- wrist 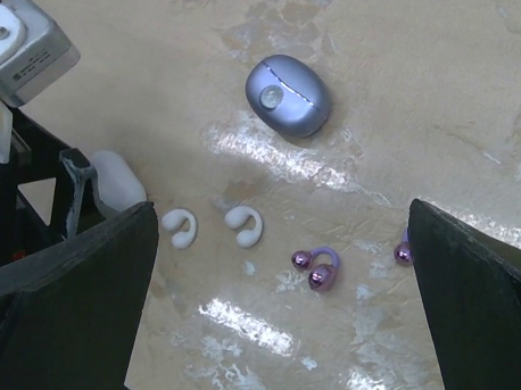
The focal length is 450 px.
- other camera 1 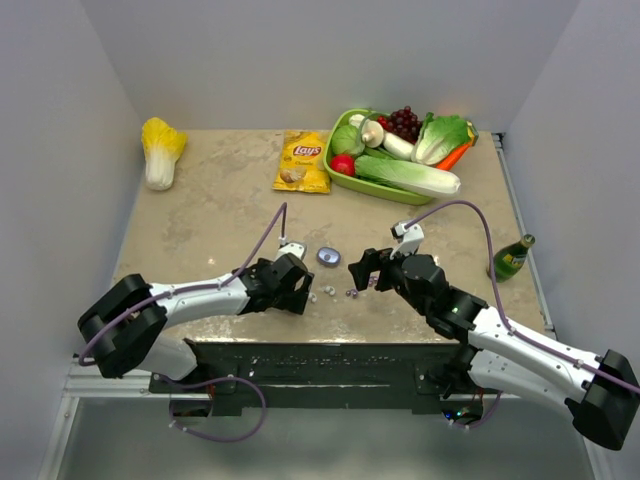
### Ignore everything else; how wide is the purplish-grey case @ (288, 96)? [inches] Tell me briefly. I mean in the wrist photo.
Somewhere near 2.4 inches.

